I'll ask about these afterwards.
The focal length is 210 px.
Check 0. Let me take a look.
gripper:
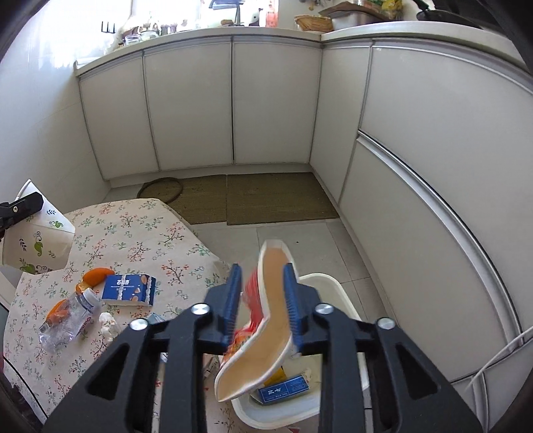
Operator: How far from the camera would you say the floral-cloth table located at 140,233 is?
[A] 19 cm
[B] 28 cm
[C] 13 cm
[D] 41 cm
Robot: D
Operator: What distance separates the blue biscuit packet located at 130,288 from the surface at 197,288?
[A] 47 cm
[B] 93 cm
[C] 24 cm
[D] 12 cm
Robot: D
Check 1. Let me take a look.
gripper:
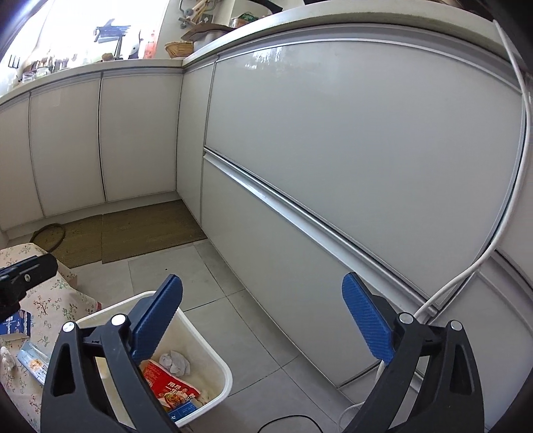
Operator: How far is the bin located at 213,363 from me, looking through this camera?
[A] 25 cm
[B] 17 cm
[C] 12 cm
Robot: A
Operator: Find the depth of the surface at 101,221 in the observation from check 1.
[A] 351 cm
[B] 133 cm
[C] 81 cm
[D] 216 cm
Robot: C
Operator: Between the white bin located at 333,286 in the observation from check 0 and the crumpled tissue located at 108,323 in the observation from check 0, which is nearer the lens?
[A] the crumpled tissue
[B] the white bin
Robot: A
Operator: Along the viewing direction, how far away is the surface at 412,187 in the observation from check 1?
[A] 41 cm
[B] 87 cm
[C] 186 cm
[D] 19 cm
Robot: D
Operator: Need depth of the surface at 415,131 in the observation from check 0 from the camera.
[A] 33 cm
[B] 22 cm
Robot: A
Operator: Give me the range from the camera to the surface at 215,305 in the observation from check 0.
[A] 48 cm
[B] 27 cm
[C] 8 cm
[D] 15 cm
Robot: C
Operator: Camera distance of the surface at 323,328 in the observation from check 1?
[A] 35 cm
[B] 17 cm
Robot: A
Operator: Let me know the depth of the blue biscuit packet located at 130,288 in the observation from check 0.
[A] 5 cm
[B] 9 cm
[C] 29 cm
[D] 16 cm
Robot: C
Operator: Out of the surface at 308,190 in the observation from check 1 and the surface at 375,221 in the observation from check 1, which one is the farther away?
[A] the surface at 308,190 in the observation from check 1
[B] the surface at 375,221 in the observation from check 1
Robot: A
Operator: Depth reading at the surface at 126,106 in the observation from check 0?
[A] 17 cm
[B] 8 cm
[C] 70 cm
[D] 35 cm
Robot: C
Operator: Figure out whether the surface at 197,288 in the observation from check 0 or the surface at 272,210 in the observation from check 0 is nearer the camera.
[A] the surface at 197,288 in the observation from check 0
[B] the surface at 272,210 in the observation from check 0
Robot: A
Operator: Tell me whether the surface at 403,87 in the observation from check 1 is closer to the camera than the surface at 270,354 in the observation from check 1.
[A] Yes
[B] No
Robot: A
